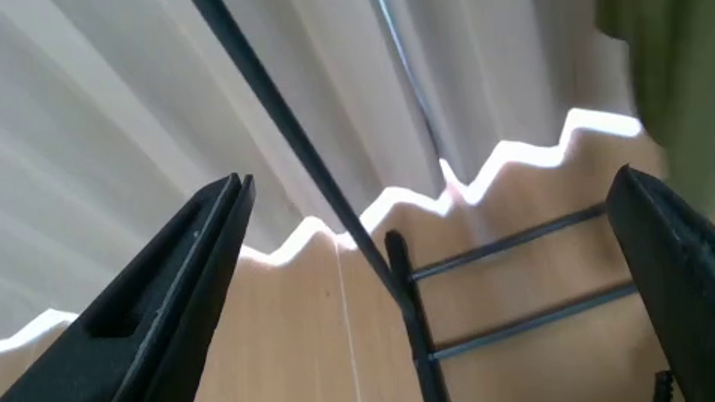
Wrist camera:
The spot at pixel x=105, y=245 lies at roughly 0.919 m from the camera.
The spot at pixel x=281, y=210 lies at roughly 0.924 m from the camera.
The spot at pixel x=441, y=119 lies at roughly 0.782 m from the camera.
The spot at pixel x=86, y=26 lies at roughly 0.608 m from the camera.
